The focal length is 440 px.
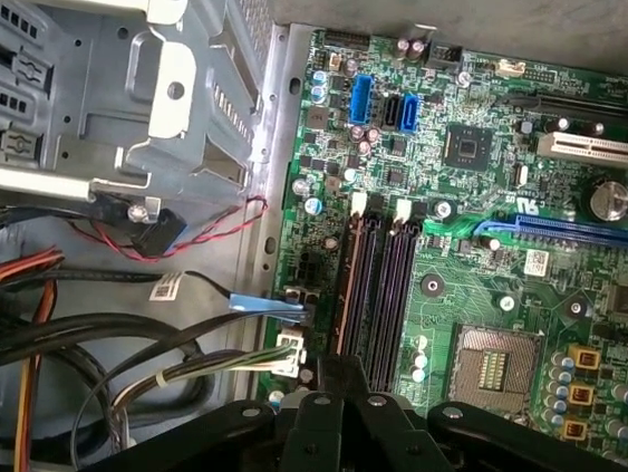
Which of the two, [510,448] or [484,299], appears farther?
[484,299]

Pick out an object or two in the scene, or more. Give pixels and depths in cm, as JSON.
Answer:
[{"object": "metal drive cage", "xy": [119, 84], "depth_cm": 23.3}, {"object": "green motherboard", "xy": [486, 296], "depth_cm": 22.6}, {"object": "ram", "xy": [341, 283], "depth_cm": 21.8}]

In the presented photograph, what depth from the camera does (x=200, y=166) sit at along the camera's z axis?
0.410 ft

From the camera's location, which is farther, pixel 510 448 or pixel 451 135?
pixel 451 135

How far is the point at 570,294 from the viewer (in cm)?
22.8

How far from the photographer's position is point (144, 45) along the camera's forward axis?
233mm

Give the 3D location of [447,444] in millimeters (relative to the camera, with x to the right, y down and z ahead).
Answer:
(31, 49, 103)

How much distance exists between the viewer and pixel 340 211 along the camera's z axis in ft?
0.73

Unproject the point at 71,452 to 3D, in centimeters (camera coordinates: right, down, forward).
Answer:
(-9.5, 8.5, 17.0)

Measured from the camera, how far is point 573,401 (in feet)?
0.73

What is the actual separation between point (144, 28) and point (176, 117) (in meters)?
0.19

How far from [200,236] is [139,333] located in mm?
57

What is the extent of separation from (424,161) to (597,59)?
0.10 meters

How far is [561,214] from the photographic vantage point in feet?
0.74

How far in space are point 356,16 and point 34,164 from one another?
0.18 metres

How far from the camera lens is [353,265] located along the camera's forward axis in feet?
0.69

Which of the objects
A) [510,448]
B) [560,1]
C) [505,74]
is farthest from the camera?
[505,74]

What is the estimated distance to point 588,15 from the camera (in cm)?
17.7
